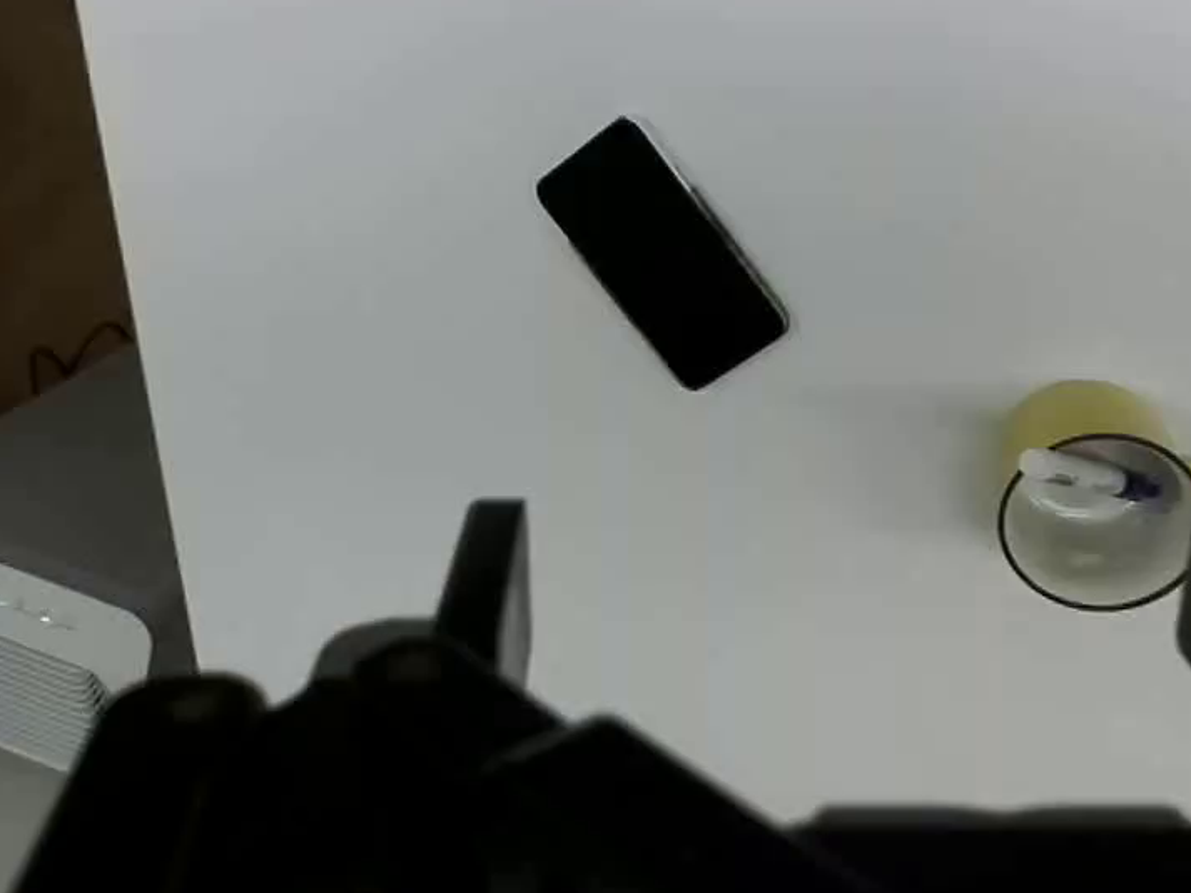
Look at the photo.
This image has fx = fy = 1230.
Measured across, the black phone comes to 2.9 inches.
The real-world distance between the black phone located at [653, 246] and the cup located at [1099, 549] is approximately 11.2 inches.
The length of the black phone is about 5.8 inches.
